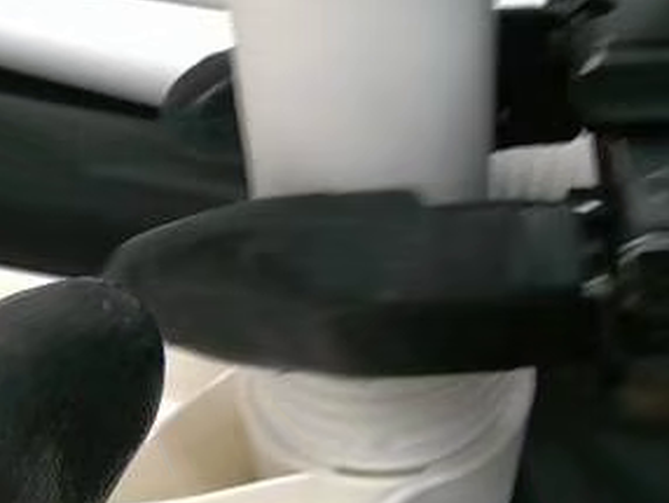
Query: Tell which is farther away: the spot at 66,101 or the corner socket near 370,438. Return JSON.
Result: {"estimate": "spot at 66,101"}
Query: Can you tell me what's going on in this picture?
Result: Dark gripper fingers are around a smooth white cylinder that stands upright in or just above a round opening in a pale, ribbed part.
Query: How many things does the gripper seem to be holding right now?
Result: Just one
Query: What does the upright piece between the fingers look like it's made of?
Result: Probably plastic
